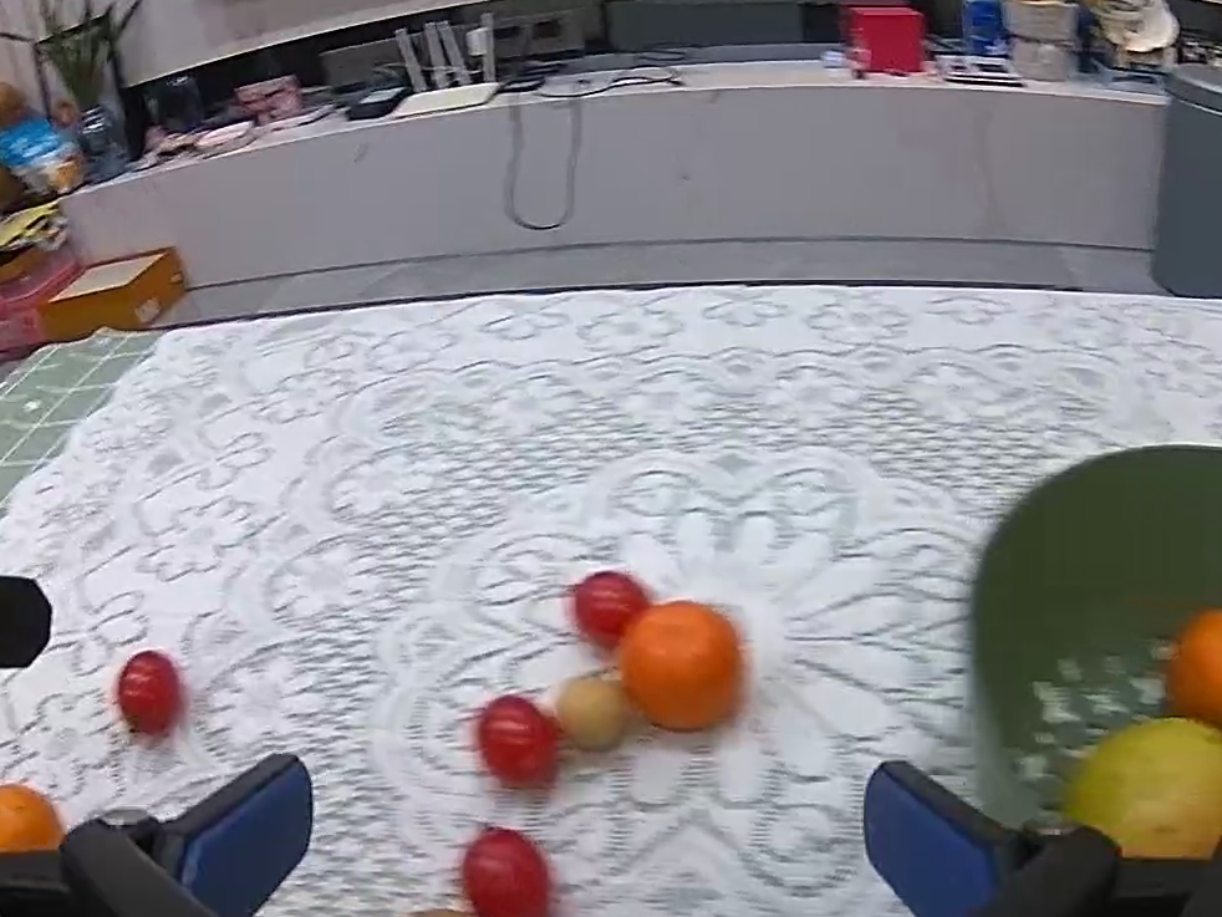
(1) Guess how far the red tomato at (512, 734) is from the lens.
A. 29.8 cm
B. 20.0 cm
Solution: A
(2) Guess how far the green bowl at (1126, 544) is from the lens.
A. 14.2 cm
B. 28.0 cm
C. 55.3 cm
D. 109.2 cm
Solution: B
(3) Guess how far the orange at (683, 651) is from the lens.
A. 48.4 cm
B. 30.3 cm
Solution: B
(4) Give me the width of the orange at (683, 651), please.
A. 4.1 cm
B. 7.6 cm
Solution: A
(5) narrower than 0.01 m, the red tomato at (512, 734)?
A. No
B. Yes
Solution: A
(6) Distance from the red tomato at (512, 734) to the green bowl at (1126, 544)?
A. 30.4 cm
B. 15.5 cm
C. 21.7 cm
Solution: C
